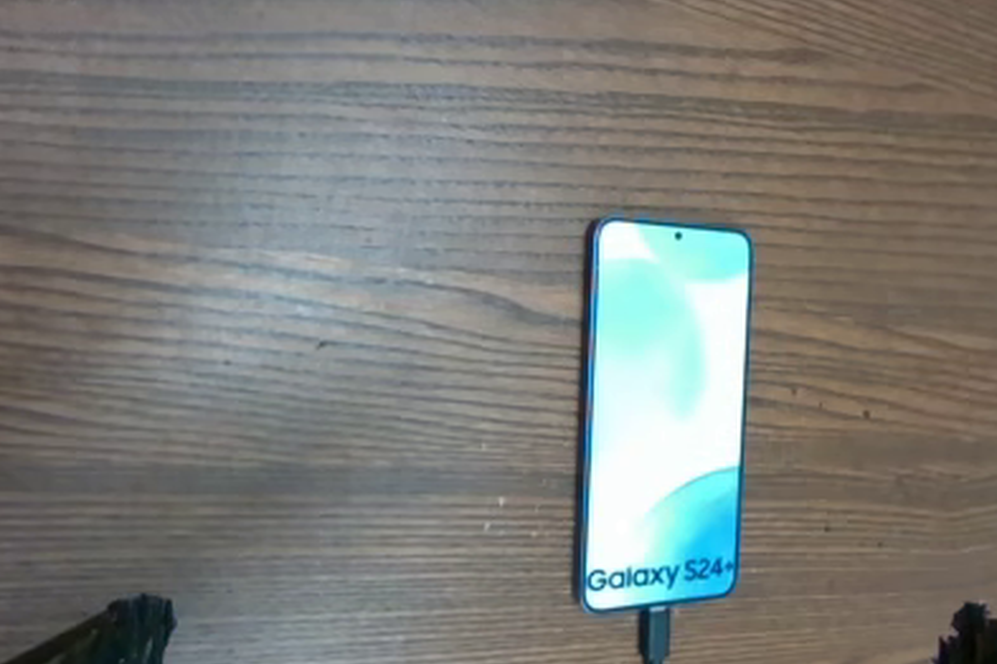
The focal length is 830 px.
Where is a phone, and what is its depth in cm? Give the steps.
Location: (673, 269)
Edges: (655, 604), (672, 225)
Apparent size = √((672 - 655)² + (604 - 225)²) = 379 px
True size ≈ 15.6 cm
Depth = focal length · true size / apparent size = 830 · 15.6 / 379 = 34.2 cm
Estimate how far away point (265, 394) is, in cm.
27.9
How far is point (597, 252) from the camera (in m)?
0.32
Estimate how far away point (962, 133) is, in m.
0.42
